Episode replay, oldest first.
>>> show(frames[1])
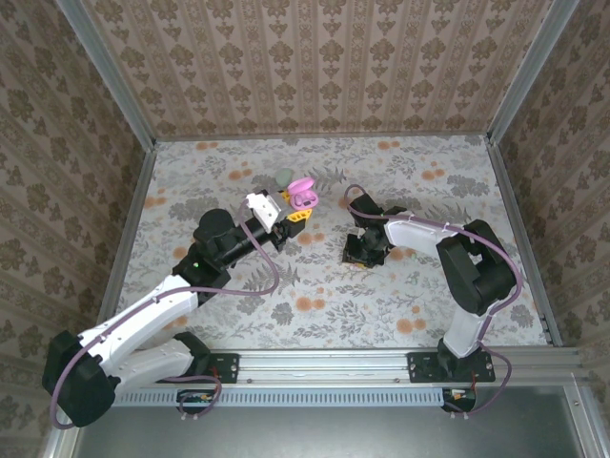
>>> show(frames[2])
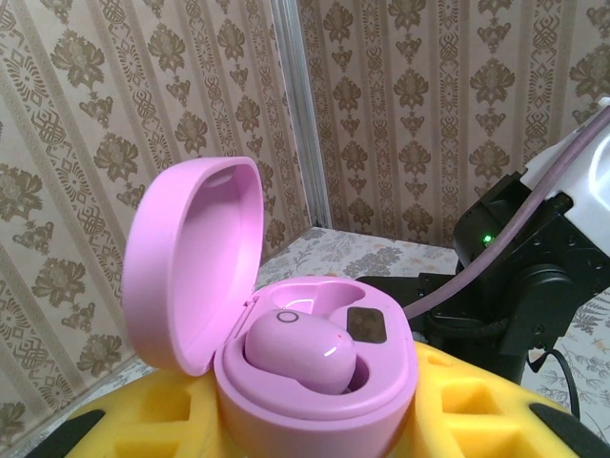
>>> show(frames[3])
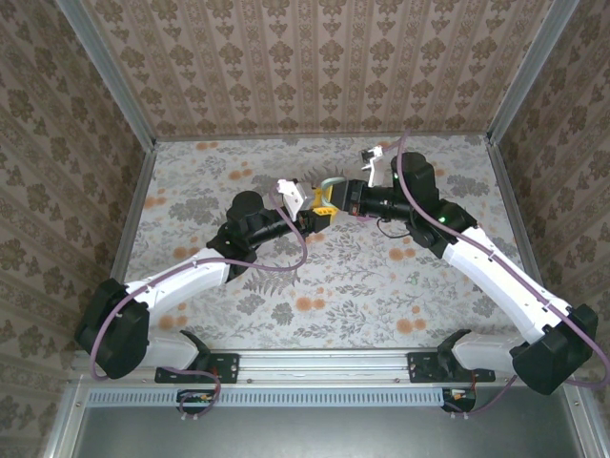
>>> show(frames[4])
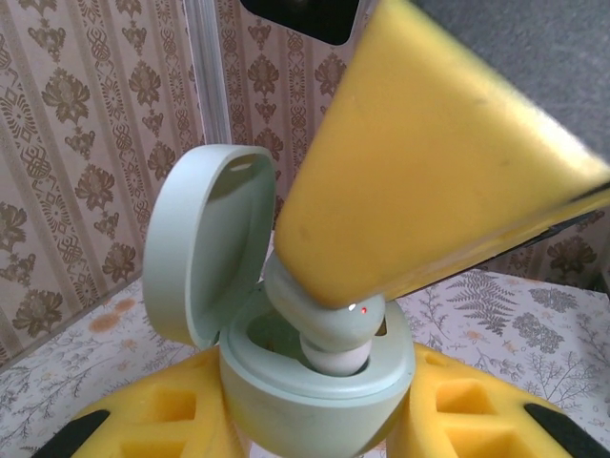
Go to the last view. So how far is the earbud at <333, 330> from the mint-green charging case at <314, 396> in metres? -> about 0.012 meters
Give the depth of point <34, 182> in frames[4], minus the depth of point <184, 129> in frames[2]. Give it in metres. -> -0.150 meters
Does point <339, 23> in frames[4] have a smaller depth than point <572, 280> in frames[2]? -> yes
